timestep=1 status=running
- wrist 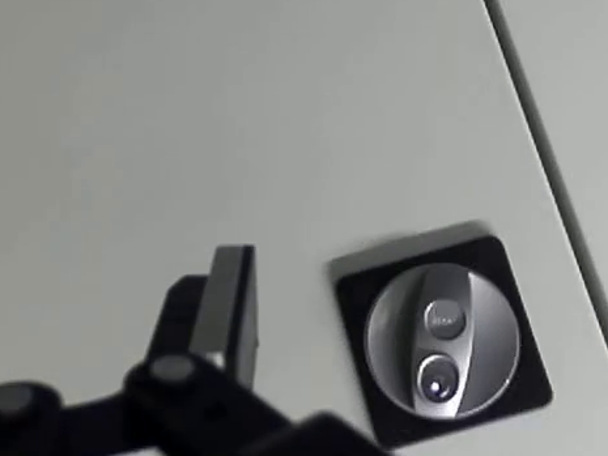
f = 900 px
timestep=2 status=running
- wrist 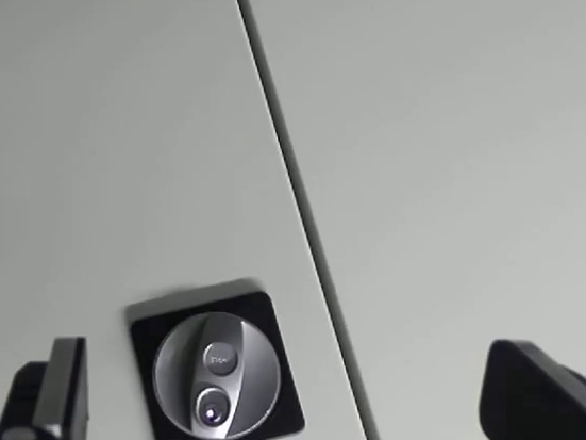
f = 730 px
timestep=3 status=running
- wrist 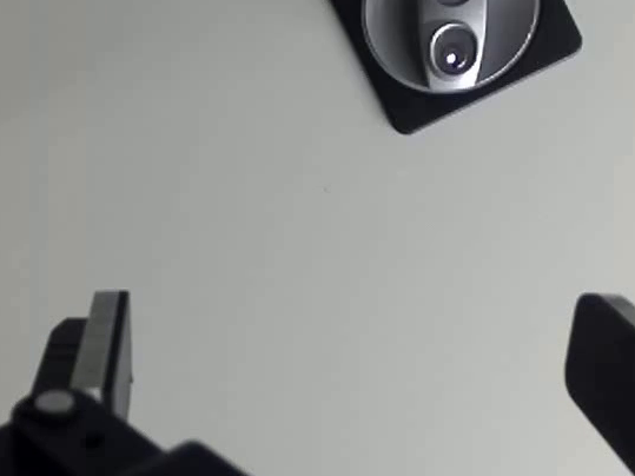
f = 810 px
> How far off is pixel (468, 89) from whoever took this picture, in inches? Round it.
15 inches
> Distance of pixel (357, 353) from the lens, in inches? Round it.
16 inches
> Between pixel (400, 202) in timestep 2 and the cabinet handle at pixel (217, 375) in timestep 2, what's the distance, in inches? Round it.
6 inches
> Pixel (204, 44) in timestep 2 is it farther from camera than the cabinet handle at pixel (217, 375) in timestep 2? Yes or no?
yes
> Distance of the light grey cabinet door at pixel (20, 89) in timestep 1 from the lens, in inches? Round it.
19 inches
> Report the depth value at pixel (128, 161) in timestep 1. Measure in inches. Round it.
18 inches
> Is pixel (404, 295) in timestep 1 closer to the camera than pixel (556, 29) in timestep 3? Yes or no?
no
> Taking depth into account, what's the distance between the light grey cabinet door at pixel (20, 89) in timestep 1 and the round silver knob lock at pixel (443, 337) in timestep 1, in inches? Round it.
10 inches
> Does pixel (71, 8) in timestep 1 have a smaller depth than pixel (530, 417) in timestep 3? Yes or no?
no
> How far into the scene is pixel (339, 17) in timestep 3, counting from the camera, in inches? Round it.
14 inches
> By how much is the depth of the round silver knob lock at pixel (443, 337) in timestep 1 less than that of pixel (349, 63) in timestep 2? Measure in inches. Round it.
3 inches
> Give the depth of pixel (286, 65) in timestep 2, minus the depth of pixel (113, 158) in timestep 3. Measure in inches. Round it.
5 inches
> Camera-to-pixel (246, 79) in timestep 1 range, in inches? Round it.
19 inches
